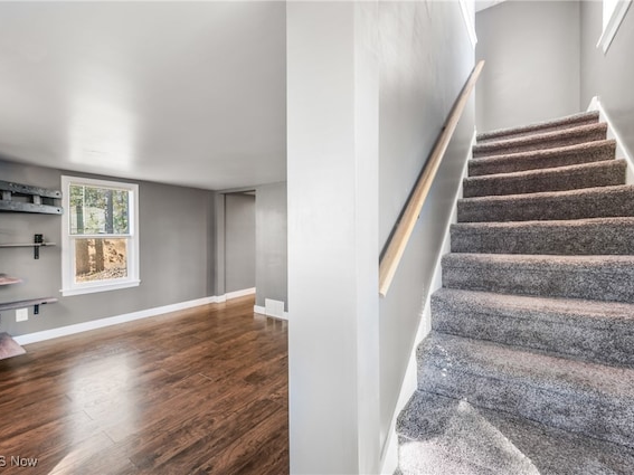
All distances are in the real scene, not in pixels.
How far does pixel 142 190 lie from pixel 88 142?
2056 mm

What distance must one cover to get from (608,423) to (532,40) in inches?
167

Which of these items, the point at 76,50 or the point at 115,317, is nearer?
the point at 76,50

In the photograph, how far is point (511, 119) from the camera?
140 inches

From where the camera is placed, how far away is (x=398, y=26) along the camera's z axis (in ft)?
3.68

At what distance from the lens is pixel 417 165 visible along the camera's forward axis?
1350 millimetres

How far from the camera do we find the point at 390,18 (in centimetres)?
105

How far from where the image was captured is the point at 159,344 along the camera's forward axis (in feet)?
11.5

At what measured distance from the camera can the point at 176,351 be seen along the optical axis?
10.8 feet

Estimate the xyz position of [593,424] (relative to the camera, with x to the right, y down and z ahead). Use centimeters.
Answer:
(90, 61, 91)

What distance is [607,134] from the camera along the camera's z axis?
1.97 meters

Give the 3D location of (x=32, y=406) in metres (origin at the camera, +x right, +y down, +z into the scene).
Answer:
(-2.11, 1.26, 2.32)

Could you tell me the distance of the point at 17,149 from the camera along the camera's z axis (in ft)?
9.61

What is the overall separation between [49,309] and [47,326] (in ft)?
0.70

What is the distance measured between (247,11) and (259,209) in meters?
3.88

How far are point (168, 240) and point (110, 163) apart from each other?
5.74 feet

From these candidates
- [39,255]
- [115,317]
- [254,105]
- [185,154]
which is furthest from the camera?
[115,317]

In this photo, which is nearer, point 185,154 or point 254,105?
point 254,105

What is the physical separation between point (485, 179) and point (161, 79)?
213cm

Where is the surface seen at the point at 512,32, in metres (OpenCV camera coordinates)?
(2.45, -2.55, 3.53)

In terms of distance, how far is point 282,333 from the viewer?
387 cm

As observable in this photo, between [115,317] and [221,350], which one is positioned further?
[115,317]

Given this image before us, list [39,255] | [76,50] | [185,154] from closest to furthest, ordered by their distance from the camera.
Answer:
[76,50] → [185,154] → [39,255]
